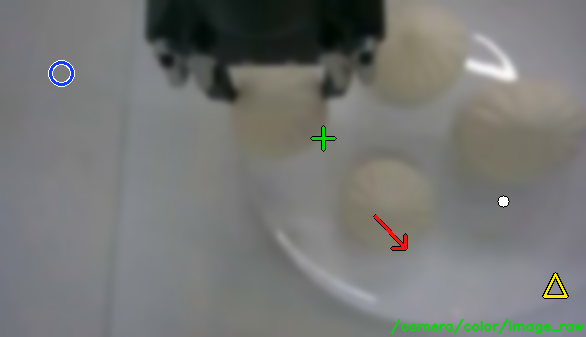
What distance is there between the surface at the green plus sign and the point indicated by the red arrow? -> 12.6 centimetres
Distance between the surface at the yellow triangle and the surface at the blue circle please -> 55.2 centimetres
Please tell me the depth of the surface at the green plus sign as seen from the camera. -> 29.6 centimetres
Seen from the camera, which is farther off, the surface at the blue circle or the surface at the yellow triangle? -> the surface at the blue circle
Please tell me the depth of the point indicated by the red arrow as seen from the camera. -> 26.9 centimetres
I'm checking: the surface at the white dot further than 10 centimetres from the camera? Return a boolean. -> true
